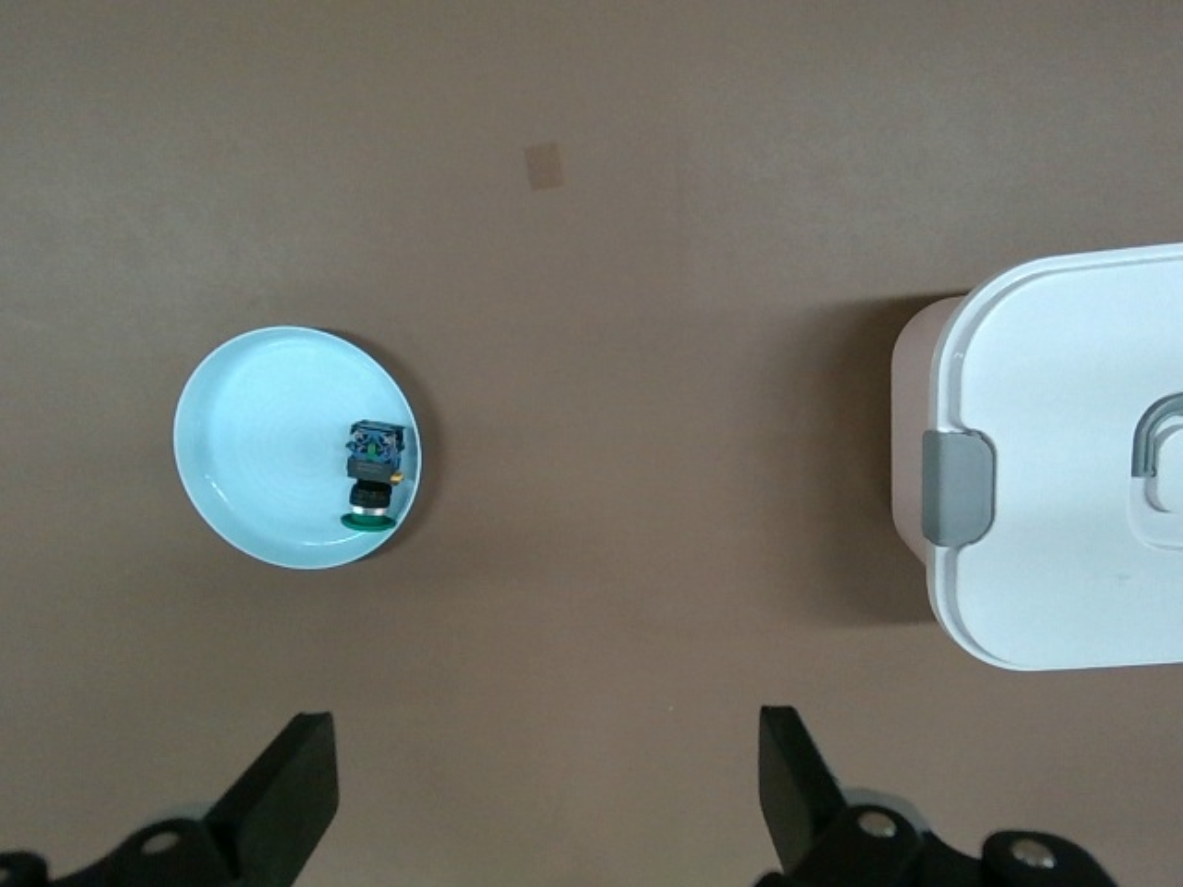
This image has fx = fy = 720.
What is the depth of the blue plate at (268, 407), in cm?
54.0
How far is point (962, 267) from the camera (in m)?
0.511
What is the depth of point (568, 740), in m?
0.597
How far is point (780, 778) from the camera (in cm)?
12.9
